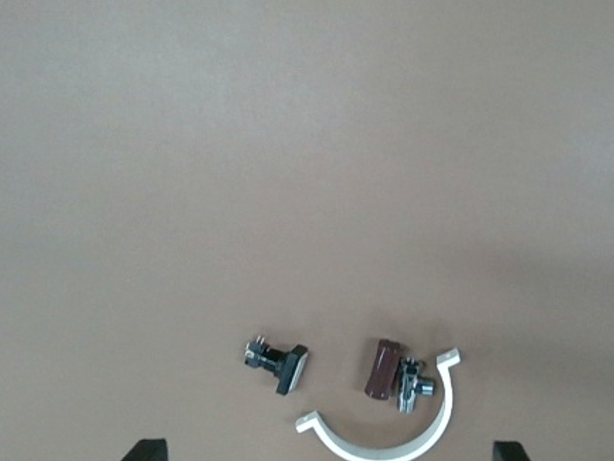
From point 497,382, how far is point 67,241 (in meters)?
0.502

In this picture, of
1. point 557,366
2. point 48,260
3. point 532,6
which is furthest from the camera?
point 48,260

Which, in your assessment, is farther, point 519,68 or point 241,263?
point 241,263

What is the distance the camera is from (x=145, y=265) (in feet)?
2.050

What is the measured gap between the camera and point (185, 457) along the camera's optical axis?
0.649m

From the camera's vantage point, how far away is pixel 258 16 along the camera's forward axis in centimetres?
57.7

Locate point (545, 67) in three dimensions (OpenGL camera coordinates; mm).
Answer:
(243, 166, -547)

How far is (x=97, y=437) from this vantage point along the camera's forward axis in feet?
2.161

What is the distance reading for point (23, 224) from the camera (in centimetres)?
63.6

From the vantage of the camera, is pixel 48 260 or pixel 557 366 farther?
pixel 48 260

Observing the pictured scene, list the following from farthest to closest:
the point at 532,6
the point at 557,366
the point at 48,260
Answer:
the point at 48,260
the point at 557,366
the point at 532,6

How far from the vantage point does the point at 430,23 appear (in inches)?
21.90

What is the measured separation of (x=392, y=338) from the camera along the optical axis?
0.601 meters

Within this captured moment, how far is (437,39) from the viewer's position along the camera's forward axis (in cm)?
55.7

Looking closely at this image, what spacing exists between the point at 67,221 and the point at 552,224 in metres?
0.526

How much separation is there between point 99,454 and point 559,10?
2.319 ft

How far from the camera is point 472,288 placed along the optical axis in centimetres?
58.3

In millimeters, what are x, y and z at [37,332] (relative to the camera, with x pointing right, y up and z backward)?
(-305, -117, -650)

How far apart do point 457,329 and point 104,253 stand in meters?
0.399

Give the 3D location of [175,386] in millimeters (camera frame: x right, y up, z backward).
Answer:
(-150, -180, -639)

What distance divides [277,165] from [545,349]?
1.171ft

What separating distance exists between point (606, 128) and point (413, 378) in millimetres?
333

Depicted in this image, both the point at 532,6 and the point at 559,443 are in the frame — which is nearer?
the point at 532,6
